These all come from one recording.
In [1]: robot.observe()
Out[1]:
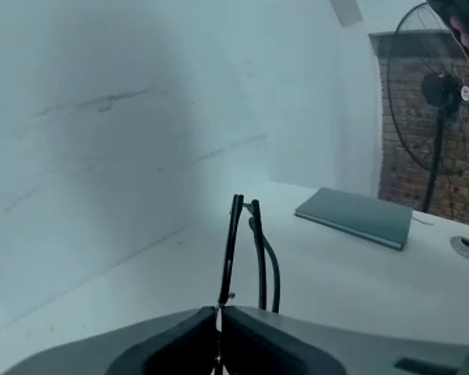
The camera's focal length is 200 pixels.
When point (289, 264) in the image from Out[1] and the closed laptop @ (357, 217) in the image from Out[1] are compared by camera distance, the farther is the closed laptop @ (357, 217) in the image from Out[1].
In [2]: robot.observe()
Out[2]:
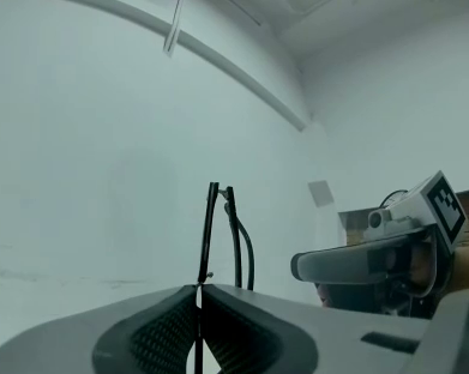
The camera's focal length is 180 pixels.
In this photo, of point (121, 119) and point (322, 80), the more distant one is point (322, 80).
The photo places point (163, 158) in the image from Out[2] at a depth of 23 in.
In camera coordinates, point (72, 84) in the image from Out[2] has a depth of 15 in.
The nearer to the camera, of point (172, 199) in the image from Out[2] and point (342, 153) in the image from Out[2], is point (172, 199) in the image from Out[2].
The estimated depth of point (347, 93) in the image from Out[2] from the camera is 59 in.
